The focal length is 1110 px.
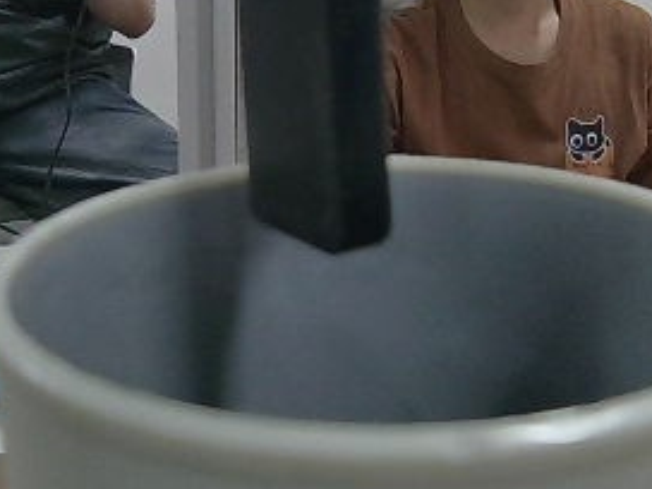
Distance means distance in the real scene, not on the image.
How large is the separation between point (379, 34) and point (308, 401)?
0.054 m

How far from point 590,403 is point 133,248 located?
0.198ft

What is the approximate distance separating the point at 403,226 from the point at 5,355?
0.069 m

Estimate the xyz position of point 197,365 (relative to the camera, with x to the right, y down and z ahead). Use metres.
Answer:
(-0.018, 0.017, 0.154)

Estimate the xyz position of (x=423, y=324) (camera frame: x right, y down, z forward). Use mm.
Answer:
(14, 11, 160)

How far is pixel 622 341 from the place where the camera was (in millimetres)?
148

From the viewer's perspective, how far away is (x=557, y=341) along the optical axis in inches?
6.06

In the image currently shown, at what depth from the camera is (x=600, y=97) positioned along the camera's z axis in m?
1.512

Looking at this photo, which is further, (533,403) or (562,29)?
(562,29)

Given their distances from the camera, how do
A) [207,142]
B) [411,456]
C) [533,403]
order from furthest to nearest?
[207,142] → [533,403] → [411,456]

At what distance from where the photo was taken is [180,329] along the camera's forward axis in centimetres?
15.2

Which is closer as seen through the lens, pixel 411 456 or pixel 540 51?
pixel 411 456

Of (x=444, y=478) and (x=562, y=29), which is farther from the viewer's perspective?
(x=562, y=29)

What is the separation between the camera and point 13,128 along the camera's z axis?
4.947ft

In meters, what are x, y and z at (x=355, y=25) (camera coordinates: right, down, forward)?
(0.004, -0.027, 0.133)

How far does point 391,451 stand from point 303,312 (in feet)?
0.235

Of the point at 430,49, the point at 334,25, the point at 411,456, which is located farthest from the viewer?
the point at 430,49

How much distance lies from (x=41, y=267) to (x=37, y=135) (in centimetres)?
141.8

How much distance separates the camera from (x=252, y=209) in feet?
0.483

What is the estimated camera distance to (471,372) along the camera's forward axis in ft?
0.525

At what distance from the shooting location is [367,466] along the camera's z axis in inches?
3.43

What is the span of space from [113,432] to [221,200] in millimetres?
64

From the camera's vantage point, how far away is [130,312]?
0.475ft
